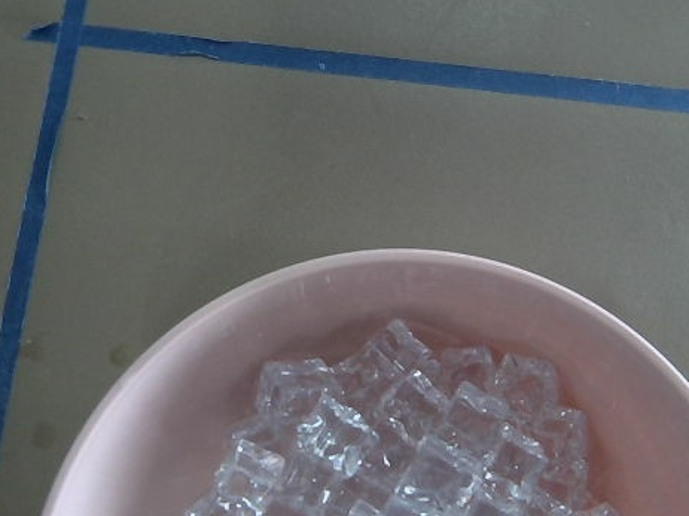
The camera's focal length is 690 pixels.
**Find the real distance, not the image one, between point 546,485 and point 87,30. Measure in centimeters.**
27.3 cm

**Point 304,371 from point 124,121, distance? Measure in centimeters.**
14.4 cm

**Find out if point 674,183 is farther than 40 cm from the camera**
No

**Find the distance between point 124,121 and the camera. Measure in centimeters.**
31.1 cm

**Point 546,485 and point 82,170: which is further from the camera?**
Point 82,170

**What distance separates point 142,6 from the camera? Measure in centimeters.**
31.8 cm

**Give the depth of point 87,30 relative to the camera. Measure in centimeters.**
31.9 cm

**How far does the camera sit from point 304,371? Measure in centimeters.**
24.8 cm

